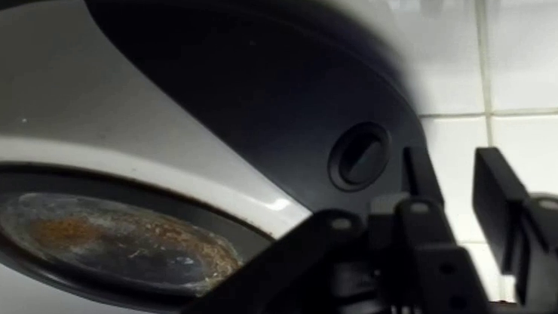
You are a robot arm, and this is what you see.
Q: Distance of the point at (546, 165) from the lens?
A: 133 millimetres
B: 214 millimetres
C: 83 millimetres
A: B: 214 millimetres
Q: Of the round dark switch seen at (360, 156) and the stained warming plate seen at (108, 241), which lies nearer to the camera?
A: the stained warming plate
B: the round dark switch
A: B: the round dark switch
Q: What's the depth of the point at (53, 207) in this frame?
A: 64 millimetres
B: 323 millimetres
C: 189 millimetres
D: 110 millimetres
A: C: 189 millimetres
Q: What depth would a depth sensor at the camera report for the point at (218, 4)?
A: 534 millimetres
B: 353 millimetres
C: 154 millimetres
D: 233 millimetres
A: C: 154 millimetres
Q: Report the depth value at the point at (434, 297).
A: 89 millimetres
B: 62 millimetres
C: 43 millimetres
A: A: 89 millimetres
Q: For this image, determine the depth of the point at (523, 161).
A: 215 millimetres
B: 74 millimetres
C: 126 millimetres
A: A: 215 millimetres
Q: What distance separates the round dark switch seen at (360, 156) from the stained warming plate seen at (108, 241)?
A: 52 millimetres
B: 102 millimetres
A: B: 102 millimetres
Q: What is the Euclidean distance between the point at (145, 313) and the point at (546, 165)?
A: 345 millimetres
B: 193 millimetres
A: B: 193 millimetres
